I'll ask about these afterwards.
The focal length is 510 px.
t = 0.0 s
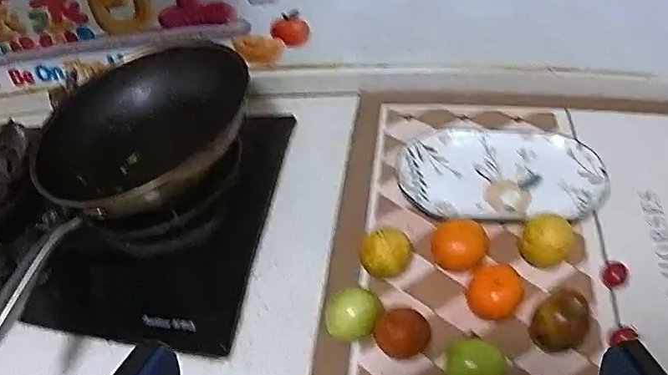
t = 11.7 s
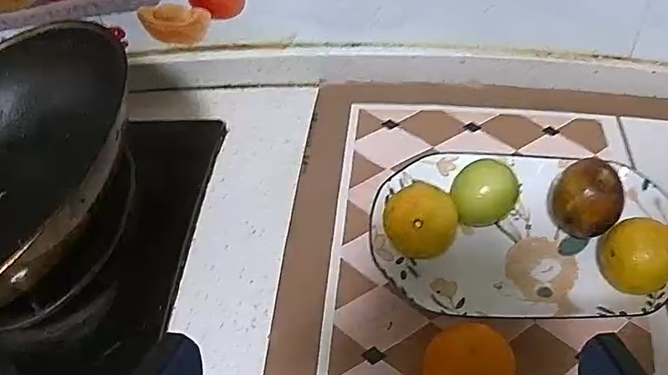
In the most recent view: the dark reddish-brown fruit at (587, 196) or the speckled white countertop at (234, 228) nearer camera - The dark reddish-brown fruit
